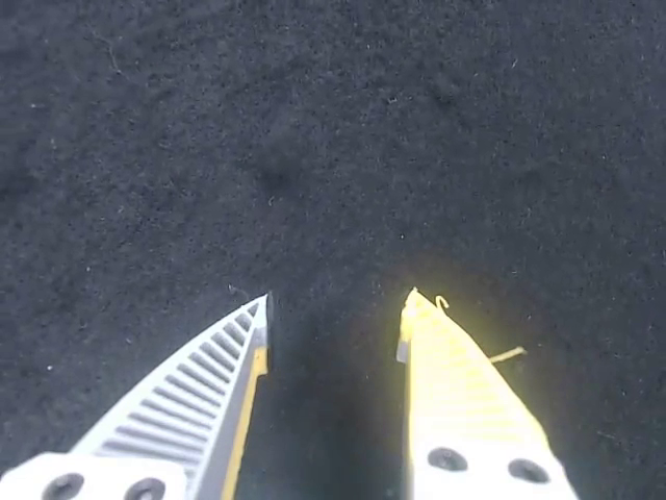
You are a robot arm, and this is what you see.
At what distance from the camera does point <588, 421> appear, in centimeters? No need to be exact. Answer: approximately 18 cm
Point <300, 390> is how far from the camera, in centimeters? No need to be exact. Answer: approximately 15 cm
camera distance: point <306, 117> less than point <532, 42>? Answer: yes
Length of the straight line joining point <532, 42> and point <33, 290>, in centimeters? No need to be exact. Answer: approximately 21 cm
